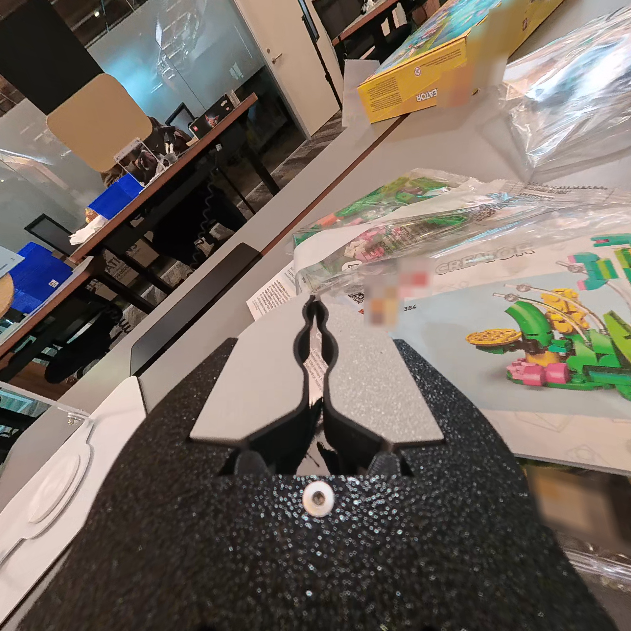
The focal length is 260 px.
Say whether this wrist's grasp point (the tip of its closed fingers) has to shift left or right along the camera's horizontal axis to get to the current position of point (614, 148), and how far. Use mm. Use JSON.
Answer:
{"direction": "right", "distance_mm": 204}

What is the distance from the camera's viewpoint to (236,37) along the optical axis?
2.950 metres

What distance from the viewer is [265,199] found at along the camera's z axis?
3115mm

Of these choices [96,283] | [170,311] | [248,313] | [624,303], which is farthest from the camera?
[96,283]

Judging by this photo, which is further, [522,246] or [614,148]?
[614,148]

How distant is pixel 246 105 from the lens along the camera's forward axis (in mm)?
1342

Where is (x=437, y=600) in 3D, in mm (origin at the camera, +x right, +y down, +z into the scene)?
(18, 42, 39)

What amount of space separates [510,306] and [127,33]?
410.1cm

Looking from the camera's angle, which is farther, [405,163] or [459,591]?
[405,163]

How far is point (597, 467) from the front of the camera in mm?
89

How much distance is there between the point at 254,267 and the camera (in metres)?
0.373

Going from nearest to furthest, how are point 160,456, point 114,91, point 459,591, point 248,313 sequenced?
point 459,591 → point 160,456 → point 248,313 → point 114,91

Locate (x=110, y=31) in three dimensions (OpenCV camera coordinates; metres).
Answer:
(-1.932, -2.672, 2.493)

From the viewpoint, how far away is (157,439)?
6.3 cm

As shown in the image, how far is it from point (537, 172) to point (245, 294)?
30.7 centimetres

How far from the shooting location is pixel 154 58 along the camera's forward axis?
2702mm

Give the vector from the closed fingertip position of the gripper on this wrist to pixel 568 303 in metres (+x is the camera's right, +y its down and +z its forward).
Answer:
(0.115, 0.004, -0.023)

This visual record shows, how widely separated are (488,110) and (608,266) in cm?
27.8

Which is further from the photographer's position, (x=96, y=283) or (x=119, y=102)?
(x=96, y=283)

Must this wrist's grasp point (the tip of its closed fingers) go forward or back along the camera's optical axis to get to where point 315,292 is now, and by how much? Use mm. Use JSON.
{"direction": "forward", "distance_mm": 45}

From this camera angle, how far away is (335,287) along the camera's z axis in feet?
0.607

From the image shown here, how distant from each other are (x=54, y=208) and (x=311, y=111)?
3.269m

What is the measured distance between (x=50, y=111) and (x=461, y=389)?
166.1 cm

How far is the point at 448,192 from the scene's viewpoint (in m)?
0.219

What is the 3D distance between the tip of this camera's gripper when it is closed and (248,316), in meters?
0.176

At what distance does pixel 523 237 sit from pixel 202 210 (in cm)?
159.8

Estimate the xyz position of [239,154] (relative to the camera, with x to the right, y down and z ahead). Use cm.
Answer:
(-98.6, -207.2, 341.6)
